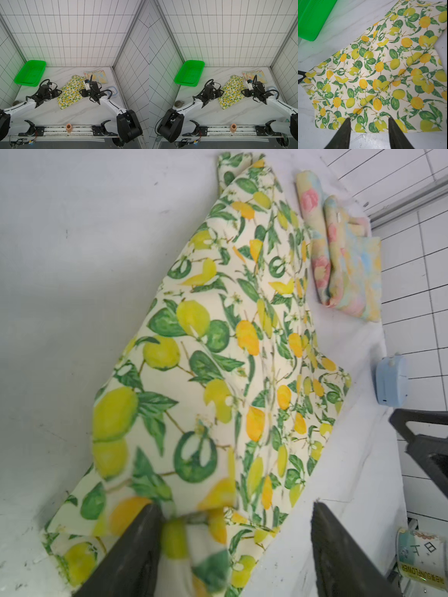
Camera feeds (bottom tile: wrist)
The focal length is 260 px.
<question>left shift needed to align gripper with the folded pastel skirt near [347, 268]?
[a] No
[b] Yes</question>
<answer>a</answer>
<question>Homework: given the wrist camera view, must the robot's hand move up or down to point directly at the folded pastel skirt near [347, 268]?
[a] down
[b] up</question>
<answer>b</answer>
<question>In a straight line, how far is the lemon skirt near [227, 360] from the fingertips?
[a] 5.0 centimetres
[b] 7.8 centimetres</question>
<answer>b</answer>
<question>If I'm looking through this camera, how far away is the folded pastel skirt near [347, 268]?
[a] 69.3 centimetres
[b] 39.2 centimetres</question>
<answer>b</answer>
